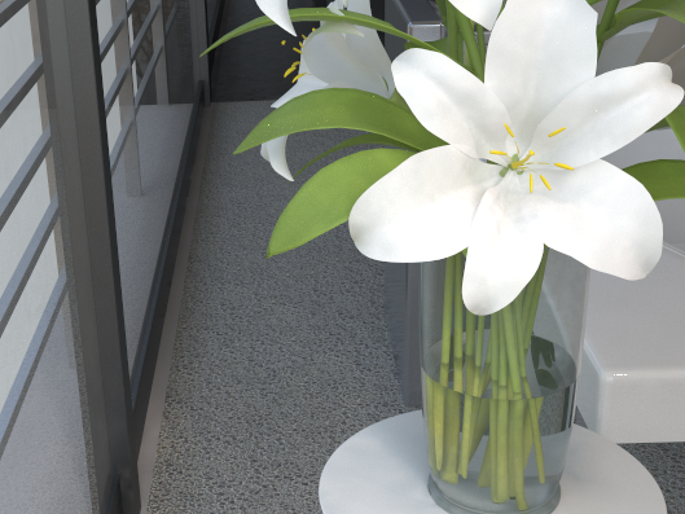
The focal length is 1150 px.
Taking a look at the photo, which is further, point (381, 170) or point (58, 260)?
point (58, 260)

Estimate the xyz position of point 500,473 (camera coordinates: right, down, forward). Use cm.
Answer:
(13, 18, 98)

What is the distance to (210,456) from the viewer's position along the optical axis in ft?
6.55

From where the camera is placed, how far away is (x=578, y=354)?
971mm

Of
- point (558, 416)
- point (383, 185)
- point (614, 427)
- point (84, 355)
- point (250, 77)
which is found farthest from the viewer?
point (250, 77)

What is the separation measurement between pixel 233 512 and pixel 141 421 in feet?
1.00

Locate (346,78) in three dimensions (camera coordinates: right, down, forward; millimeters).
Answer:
(3, -143, 920)

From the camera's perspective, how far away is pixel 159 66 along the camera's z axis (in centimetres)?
382

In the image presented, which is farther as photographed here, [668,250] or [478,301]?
[668,250]

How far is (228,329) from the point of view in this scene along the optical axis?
8.09 ft

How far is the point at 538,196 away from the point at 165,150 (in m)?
2.99

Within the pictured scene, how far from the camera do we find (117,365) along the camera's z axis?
5.54ft

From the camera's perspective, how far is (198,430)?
2.08 metres

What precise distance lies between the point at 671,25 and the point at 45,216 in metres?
1.73

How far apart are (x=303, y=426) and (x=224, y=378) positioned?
0.80ft

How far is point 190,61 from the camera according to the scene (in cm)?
486

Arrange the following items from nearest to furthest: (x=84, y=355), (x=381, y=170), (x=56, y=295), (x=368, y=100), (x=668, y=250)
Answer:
(x=381, y=170), (x=368, y=100), (x=668, y=250), (x=84, y=355), (x=56, y=295)

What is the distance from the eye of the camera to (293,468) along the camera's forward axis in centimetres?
196

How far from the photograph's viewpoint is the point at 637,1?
99 centimetres

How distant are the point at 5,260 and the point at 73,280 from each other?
0.83 metres

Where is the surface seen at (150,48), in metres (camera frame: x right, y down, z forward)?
(-0.61, -0.67, 3.64)

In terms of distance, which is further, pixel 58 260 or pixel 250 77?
pixel 250 77

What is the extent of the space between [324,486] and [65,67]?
142 centimetres
